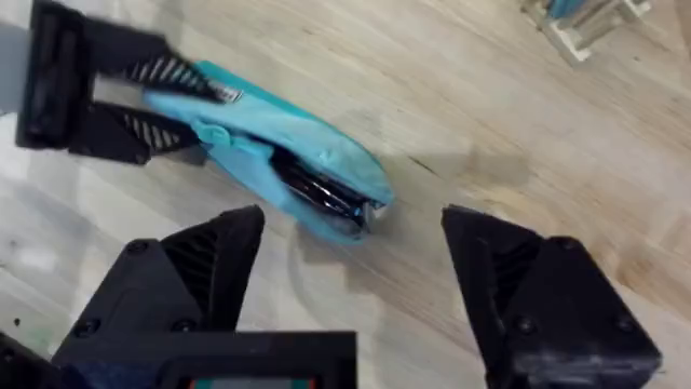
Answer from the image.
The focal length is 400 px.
[request] Between the spot at pixel 625,96 and the spot at pixel 97,171, how far is it? Report lengths in centimeters. Return JSON.
[reply] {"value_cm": 53.3}
[request] Depth of the spot at pixel 463,204 from the viewer? Report lengths in centimeters. Return JSON.
[reply] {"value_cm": 39.0}
[request] What's the 3D distance the spot at pixel 463,204 to the spot at pixel 42,285? Report lengths in centimeters. Return JSON.
[reply] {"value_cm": 44.5}
[request] Tell me the distance from the viewpoint to the spot at pixel 486,97. Report lengths in centimeters. Return JSON.
[reply] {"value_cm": 38.7}
[request] Can you tell how far the spot at pixel 90,200 is from the camera? Report lengths in centimeters. Return JSON.
[reply] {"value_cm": 41.0}
[request] Who's farther from the camera here, the spot at pixel 97,171 or the spot at pixel 330,157? Return JSON.
[reply] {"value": "spot at pixel 97,171"}
